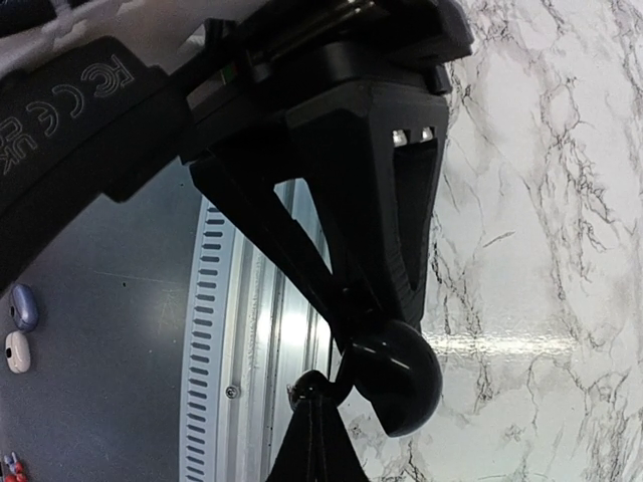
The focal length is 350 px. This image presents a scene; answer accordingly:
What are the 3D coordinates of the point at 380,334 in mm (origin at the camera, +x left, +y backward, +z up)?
(-19, -93, -27)

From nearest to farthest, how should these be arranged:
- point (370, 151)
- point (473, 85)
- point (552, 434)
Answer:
1. point (370, 151)
2. point (552, 434)
3. point (473, 85)

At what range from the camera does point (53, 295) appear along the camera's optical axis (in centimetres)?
32.8

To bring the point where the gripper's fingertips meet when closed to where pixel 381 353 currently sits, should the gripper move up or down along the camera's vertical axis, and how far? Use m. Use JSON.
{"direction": "up", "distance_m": 0.020}

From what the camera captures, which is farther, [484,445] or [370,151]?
[484,445]

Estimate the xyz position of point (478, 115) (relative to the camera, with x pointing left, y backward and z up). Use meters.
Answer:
(-0.141, -0.260, 0.105)

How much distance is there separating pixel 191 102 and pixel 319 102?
0.156 ft

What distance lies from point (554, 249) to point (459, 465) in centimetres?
18.0

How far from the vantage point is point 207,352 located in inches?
10.68

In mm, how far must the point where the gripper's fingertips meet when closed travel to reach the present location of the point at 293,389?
13

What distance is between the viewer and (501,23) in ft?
0.897

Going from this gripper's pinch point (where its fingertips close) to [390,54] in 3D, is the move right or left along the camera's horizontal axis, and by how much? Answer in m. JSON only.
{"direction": "right", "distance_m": 0.017}

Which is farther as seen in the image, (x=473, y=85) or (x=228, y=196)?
(x=473, y=85)

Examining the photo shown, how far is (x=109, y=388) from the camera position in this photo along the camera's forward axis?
0.287 m

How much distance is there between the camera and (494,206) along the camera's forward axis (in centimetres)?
24.2

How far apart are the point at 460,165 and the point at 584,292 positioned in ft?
0.474

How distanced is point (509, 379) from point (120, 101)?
27.2 centimetres

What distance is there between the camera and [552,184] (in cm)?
23.4

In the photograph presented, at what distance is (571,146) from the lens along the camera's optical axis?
23.5 cm

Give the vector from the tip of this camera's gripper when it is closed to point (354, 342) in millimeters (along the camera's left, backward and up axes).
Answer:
(-10, 0, 23)

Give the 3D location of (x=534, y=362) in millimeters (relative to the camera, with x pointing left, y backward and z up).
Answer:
(-165, -210, -92)

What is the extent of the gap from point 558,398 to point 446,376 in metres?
0.096

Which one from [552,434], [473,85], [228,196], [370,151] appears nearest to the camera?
[370,151]

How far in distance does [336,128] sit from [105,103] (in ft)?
0.150

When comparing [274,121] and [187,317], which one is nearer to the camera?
[274,121]

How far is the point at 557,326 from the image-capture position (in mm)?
212

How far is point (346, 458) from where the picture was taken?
0.063m
